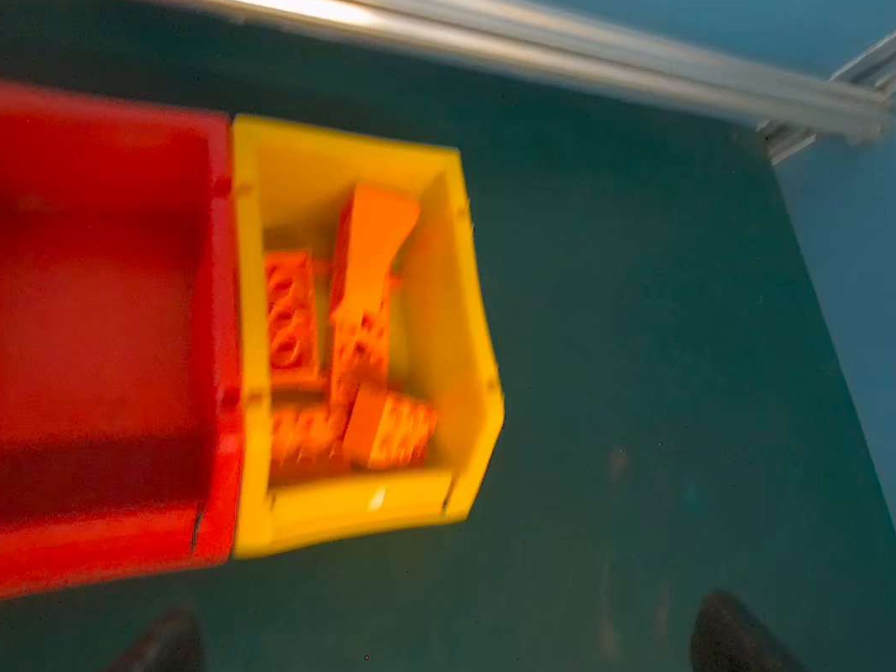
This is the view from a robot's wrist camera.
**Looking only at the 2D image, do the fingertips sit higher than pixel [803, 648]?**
yes

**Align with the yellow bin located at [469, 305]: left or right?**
right

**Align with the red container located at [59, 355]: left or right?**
left

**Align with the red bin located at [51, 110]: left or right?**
left

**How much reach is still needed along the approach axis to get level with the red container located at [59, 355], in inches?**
6.6 inches

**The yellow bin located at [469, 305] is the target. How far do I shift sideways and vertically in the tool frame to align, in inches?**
right by 0.7 inches, down by 1.9 inches

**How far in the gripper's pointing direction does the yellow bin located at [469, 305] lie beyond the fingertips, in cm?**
18.9 centimeters

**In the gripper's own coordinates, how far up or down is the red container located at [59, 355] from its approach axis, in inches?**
down by 2.3 inches

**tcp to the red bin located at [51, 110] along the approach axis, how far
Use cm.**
17.8 centimeters

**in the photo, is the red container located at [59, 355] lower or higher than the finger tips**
higher

